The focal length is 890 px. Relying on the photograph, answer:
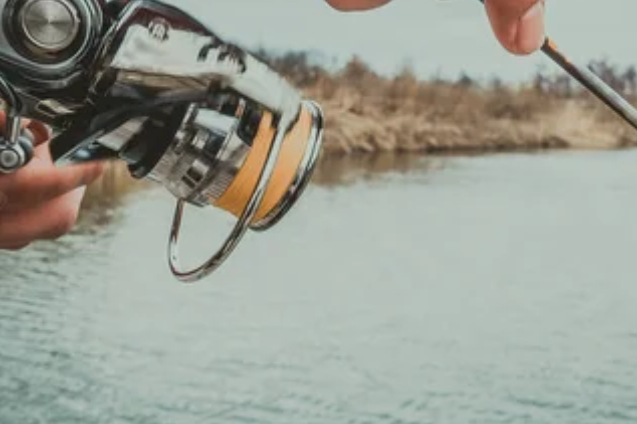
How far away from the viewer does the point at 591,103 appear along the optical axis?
52159mm

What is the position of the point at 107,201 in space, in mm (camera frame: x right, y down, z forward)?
(-5226, -251, 22426)

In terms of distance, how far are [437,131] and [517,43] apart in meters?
42.2

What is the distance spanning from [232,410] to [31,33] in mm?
8249

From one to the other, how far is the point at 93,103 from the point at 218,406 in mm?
8236

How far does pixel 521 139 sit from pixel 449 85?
491 centimetres

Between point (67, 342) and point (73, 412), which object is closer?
point (73, 412)

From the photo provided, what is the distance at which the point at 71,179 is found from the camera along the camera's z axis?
168cm

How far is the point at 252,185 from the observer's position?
1.60 meters

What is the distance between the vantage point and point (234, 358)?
10879 mm

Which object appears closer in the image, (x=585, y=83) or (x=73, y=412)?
(x=585, y=83)

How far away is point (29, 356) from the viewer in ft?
35.4

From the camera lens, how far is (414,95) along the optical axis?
146ft

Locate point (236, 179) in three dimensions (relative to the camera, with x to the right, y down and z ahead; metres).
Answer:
(-0.15, -0.06, 1.60)

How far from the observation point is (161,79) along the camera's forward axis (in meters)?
1.48

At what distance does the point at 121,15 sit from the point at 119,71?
0.10 m

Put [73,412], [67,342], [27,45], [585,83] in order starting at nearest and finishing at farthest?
[27,45]
[585,83]
[73,412]
[67,342]

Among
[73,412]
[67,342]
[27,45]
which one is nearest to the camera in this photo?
[27,45]

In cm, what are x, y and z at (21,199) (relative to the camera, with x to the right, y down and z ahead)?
(-55, -2, 169)

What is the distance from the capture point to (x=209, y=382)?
10058 mm

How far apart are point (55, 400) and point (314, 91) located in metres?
31.7

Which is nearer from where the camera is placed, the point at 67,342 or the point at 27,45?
the point at 27,45

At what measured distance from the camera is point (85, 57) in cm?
145
